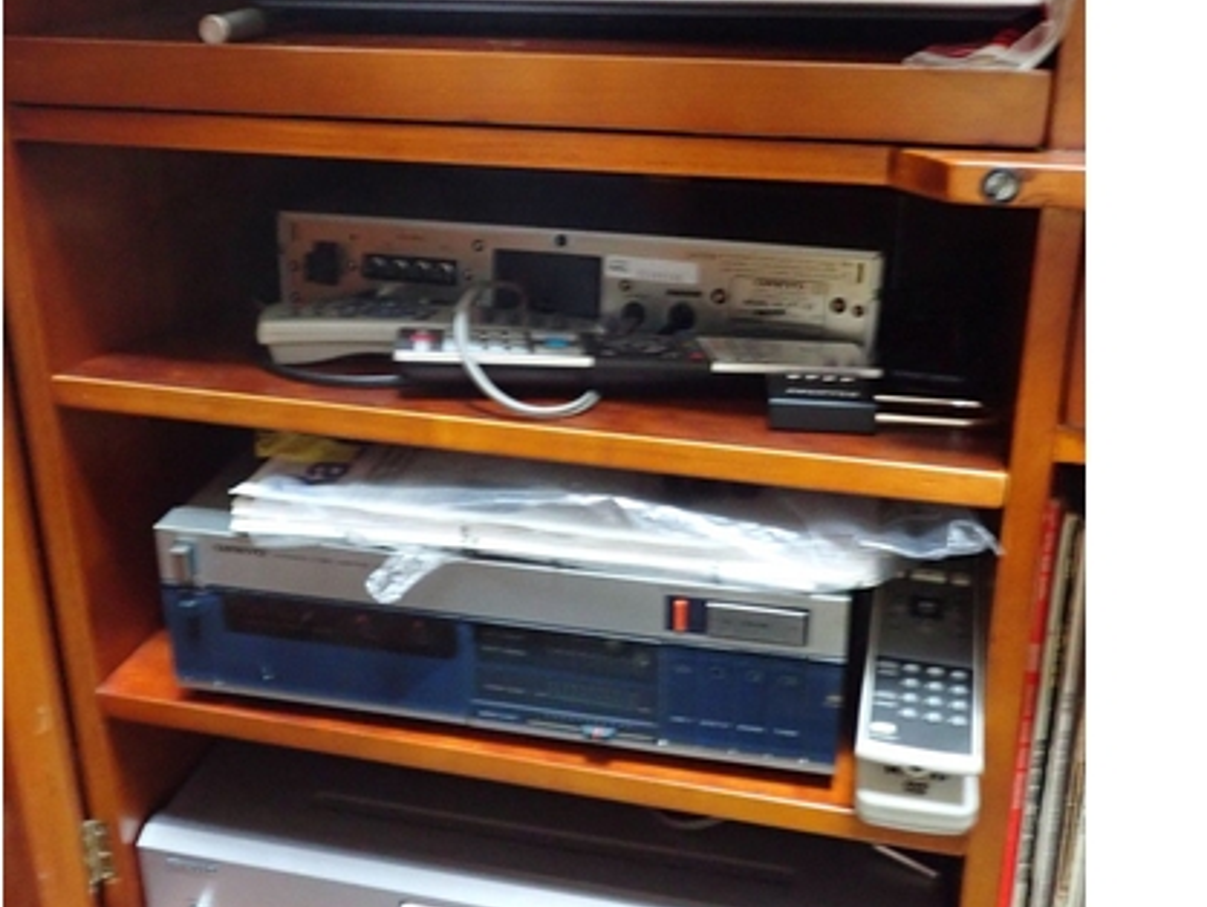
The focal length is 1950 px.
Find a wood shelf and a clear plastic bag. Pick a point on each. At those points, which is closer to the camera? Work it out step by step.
Wood shelf: at (532, 88), depth ≈ 88.5 cm
Clear plastic bag: at (590, 521), depth ≈ 97.9 cm
Depths: 88.5 < 97.9
Closer: wood shelf
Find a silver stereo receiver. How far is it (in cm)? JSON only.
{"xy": [561, 905], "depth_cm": 106.7}
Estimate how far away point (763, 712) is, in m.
0.984
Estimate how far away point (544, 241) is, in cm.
100.6
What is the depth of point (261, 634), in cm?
104.2
